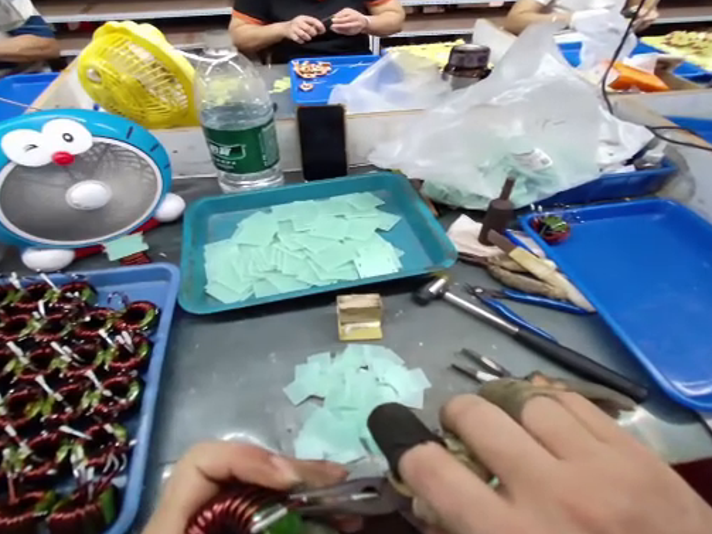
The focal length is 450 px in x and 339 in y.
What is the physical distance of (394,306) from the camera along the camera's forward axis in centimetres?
56.9

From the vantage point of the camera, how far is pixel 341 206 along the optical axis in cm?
65.7

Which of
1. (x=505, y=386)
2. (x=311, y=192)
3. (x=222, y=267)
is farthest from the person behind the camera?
(x=311, y=192)

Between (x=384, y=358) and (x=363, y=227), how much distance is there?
0.224 meters

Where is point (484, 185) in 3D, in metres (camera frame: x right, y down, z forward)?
(0.179, -0.151, 0.614)

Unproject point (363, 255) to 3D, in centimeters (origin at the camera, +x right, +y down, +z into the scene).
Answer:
(0.9, -2.3, 58.8)

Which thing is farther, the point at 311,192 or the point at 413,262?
the point at 311,192

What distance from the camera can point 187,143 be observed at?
0.669 m

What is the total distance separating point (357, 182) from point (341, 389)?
38.0 cm

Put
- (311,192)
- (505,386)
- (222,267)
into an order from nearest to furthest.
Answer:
(505,386)
(222,267)
(311,192)

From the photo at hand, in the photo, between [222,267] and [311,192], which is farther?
[311,192]

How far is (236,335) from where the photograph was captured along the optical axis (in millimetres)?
543

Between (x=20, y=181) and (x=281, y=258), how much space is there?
33.6 centimetres

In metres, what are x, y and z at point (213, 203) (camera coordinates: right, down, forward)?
(-0.213, -0.126, 0.649)

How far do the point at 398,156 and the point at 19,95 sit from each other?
3.812ft

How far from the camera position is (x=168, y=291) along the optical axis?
0.541 metres

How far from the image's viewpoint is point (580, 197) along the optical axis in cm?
68.3

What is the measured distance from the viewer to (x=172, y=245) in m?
0.637

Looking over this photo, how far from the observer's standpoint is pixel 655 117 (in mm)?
682

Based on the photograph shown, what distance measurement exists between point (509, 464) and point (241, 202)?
564mm

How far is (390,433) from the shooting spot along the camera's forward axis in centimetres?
22.6

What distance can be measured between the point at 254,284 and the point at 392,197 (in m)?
0.263
